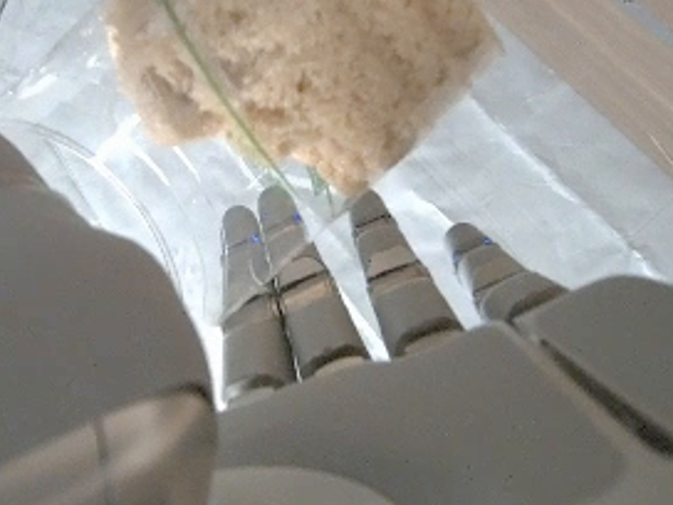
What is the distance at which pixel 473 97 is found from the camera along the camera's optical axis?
638mm

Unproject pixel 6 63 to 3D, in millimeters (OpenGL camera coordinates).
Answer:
(-613, 322, -916)

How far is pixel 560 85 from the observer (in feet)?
2.012

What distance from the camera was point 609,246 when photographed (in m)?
0.596

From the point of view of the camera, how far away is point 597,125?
0.603 m

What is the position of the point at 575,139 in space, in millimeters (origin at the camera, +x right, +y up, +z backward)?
(235, 108, -608)

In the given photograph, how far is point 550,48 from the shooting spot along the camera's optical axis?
54.9cm

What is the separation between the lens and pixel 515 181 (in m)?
0.623

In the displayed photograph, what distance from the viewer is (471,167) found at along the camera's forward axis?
637mm

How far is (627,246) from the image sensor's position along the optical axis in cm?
59.1

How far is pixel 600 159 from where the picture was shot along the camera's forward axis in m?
0.601

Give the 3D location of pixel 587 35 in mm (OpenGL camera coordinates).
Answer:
(181, 150, -442)
